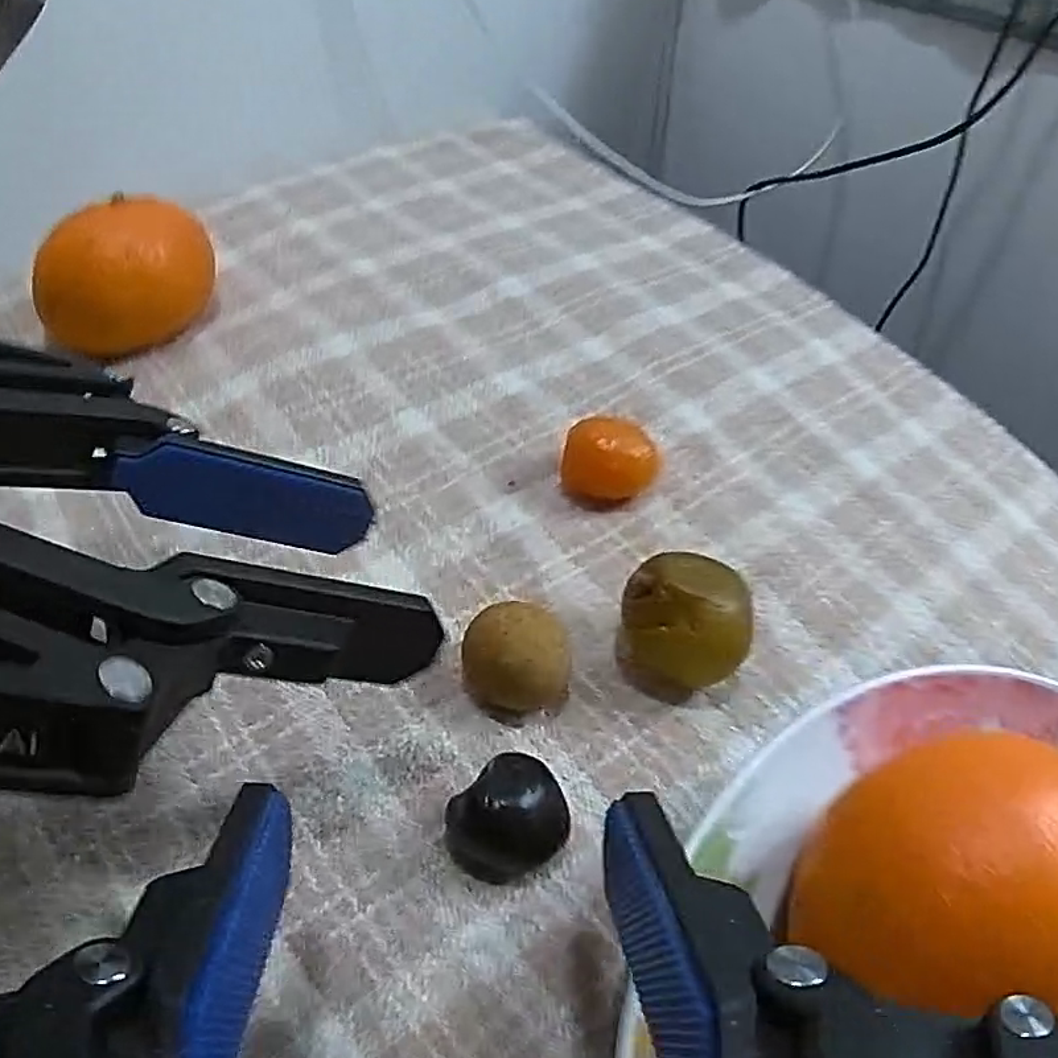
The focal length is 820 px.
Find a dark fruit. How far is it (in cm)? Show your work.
Position in the image: (506, 820)
Opposite edges: (472, 783), (548, 862)
Size in the image = √((548 − 472)² + (862 − 783)²) = 110 px
Actual size ≈ 2.3 cm
Distance from the camera = focal length × actual size / size in the image = 820 × 2.3 / 110 = 17.1 cm
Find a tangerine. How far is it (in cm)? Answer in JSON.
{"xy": [124, 275], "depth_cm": 25.9}
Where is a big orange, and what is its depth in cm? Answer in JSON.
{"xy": [964, 873], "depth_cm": 10.6}
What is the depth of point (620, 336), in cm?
28.7
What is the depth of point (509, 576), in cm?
22.3
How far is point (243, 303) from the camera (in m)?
0.308
